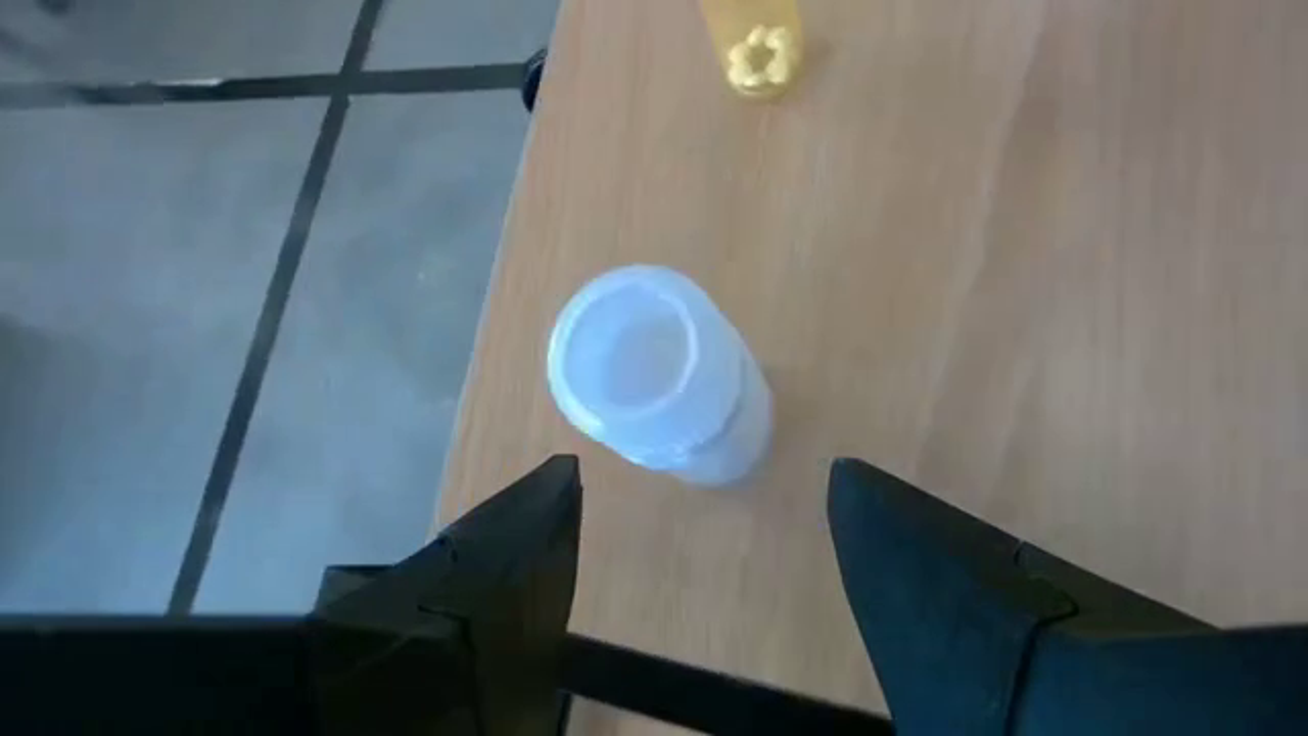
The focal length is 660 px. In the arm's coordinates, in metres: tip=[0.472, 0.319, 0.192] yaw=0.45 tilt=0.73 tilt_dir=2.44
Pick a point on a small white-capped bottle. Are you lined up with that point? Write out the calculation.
Small white-capped bottle: at (657, 377)
Going straight down, the gripper lands at: (774, 514)
Gap right in the picture ≈ -0.007 m
Gap up in the picture ≈ 0.018 m
Picture right, in the arm's axes = (cos(yaw), sin(yaw)) = (cos(0.45), sin(0.45)) = (0.900, 0.435)
Picture up, in the arm's axes = (-sin(yaw), cos(yaw)) = (-0.435, 0.900)
Move = gap right × picture right + gap up × picture up = -0.007 × (0.900, 0.435) + 0.018 × (-0.435, 0.900) = (-0.014, 0.013) m
Goal = tip + move = (0.472, 0.319) + (-0.014, 0.013) = (0.458, 0.332) m
Length of the move = √((-0.014)² + 0.013²) = 0.019 m
Lined up (within 0.02 m)? 0.019 < 0.02, so yes
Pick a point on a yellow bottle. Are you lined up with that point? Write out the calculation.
Yellow bottle: at (765, 41)
Going straight down, the gripper lands at: (774, 514)
Gap right in the picture ≈ 0.007 m
Gap up in the picture ≈ 0.119 m
Picture right, in the arm's axes = (cos(yaw), sin(yaw)) = (cos(0.45), sin(0.45)) = (0.900, 0.435)
Picture up, in the arm's axes = (-sin(yaw), cos(yaw)) = (-0.435, 0.900)
Move = gap right × picture right + gap up × picture up = 0.007 × (0.900, 0.435) + 0.119 × (-0.435, 0.900) = (-0.045, 0.110) m
Goal = tip + move = (0.472, 0.319) + (-0.045, 0.110) = (0.427, 0.429) m
Length of the move = √((-0.045)² + 0.110²) = 0.119 m
Lined up (within 0.02 m)? 0.119 ≥ 0.02, so no
